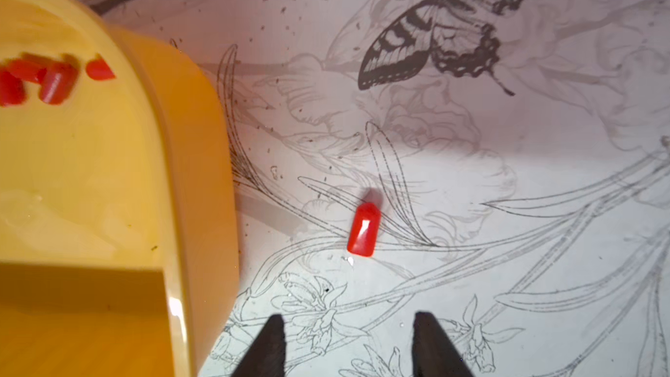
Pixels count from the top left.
For alignment with the shallow yellow plastic storage box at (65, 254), is a rightward move of the end effector required?
Answer:
no
How far forward along the approach axis does the shallow yellow plastic storage box sit relative to the gripper's fingertips in mm? Roughly is fine. Use a full sentence.
Answer:
Depth-wise, along the approach, the shallow yellow plastic storage box lies in front of the fingers by 73mm.
